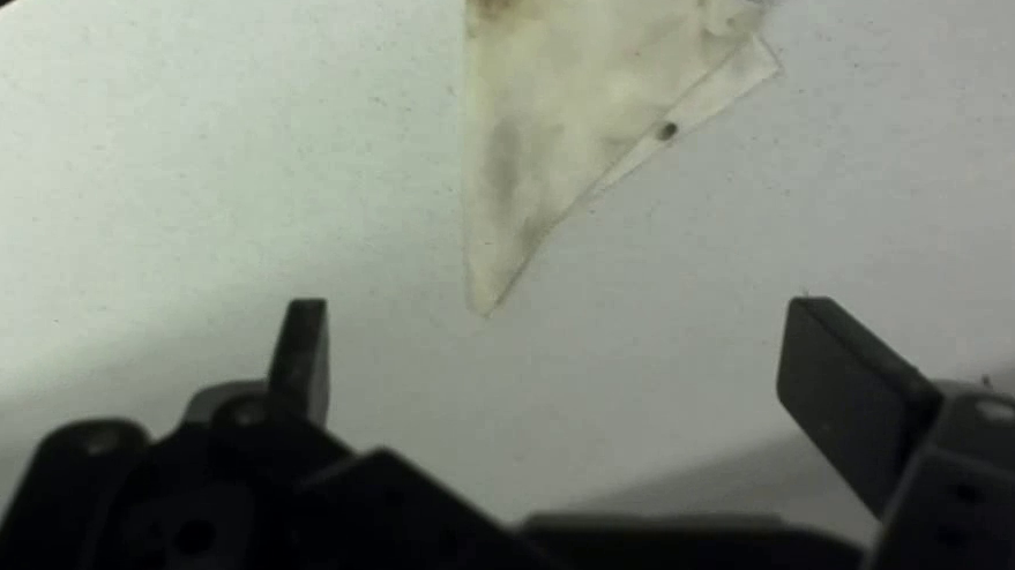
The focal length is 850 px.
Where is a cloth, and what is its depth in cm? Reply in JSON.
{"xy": [617, 51], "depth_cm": 56.0}
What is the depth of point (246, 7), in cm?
56.3
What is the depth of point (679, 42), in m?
0.554
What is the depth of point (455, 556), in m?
0.083
